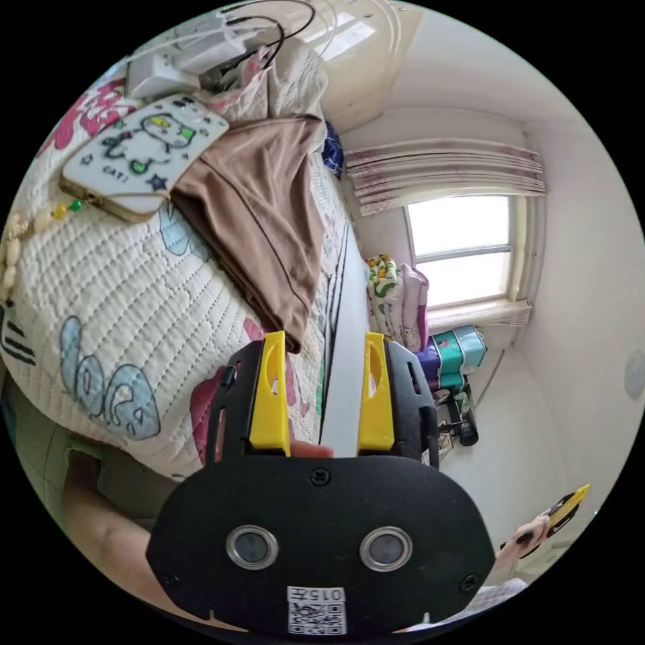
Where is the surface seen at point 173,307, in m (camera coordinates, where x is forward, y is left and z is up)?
(0.138, 0.137, 0.020)

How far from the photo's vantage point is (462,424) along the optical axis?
2.126m

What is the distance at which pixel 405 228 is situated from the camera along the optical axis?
209.9cm

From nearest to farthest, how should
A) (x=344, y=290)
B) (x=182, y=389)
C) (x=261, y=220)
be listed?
1. (x=182, y=389)
2. (x=261, y=220)
3. (x=344, y=290)

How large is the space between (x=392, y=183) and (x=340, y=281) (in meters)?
1.845

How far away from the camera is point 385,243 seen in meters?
2.253

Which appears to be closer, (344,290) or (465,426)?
(344,290)

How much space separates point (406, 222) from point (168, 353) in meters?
2.624

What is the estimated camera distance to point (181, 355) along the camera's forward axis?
0.140m

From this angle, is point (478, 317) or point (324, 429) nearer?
point (324, 429)

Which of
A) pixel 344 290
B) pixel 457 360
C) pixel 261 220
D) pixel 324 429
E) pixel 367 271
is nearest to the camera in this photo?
pixel 261 220

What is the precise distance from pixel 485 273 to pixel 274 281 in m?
3.613

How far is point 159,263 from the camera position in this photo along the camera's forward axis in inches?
4.99

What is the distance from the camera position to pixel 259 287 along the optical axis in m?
0.246

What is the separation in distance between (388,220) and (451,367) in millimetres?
2303

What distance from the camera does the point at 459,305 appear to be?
9.027 ft

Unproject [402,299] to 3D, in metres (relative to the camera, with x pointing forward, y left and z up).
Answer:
(1.792, -0.782, 0.297)

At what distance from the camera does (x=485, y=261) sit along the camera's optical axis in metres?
2.287

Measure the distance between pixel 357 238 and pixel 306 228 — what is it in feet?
6.677

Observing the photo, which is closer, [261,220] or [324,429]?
[261,220]

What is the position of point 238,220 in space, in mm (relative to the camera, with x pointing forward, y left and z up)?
(205, 110, 140)

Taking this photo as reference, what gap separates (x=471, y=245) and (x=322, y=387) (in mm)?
3221

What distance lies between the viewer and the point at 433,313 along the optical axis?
285.4 centimetres
